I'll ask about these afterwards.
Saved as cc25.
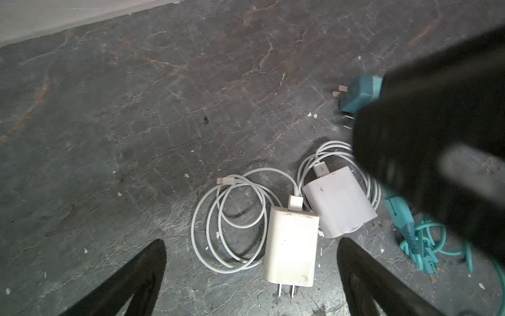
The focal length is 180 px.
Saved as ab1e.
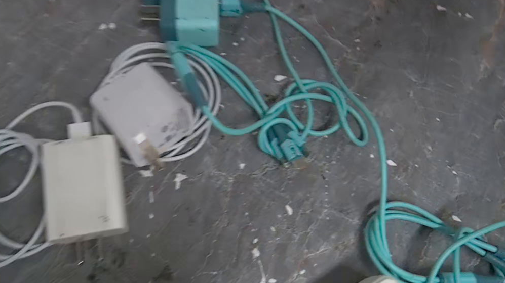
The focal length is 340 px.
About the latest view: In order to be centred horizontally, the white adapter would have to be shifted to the right.
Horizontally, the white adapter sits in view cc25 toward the right.
